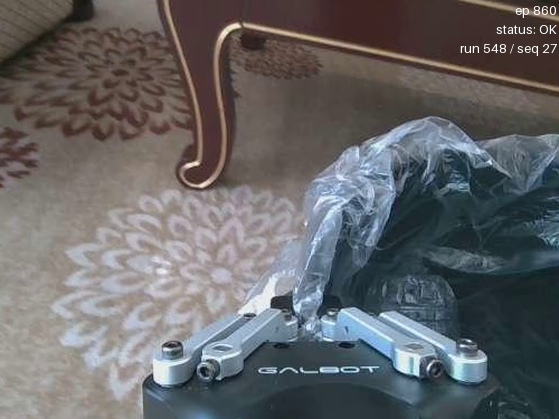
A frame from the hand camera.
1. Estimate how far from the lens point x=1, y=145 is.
80.1 centimetres
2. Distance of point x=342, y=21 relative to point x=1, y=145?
64.6 centimetres
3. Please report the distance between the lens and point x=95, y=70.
105.8 centimetres
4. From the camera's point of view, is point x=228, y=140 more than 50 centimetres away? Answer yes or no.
yes
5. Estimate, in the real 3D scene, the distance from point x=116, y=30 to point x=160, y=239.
82.5 centimetres
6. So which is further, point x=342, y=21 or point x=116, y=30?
point x=116, y=30
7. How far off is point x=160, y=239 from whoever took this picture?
70.0 centimetres
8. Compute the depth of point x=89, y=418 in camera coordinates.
48.9 centimetres
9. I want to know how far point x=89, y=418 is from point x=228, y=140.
44.5 centimetres
